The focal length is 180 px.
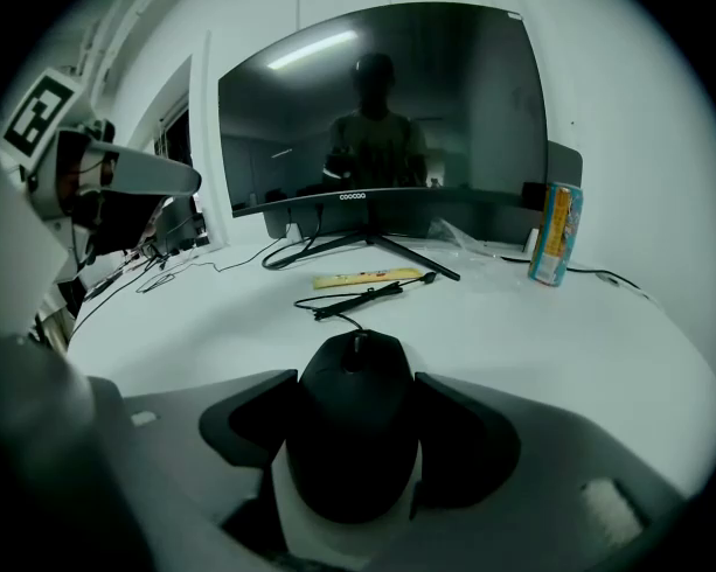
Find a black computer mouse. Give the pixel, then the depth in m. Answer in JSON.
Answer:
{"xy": [353, 423], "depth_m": 0.076}

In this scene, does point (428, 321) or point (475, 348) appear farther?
point (428, 321)

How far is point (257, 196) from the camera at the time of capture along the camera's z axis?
314 millimetres

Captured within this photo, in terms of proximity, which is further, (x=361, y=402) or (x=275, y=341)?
(x=275, y=341)

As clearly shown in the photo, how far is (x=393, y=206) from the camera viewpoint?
0.35m

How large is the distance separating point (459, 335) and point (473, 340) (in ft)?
0.04

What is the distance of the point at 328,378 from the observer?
95 millimetres

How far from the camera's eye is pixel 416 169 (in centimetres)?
22.3

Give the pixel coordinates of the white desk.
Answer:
[588, 340]

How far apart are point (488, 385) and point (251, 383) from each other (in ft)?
0.48

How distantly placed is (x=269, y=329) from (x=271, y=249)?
0.33 meters

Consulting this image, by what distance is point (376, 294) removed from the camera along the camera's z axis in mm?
195

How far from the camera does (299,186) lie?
0.28 meters

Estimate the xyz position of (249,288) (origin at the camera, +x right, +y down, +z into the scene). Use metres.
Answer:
(-0.168, 0.004, 0.247)

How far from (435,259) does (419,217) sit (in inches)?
4.83

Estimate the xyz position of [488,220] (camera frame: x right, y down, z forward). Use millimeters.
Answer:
(273, -138, 307)

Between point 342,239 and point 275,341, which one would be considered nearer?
point 275,341

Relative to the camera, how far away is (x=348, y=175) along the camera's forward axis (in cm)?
25.4

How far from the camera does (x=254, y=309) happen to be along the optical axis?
0.644 feet
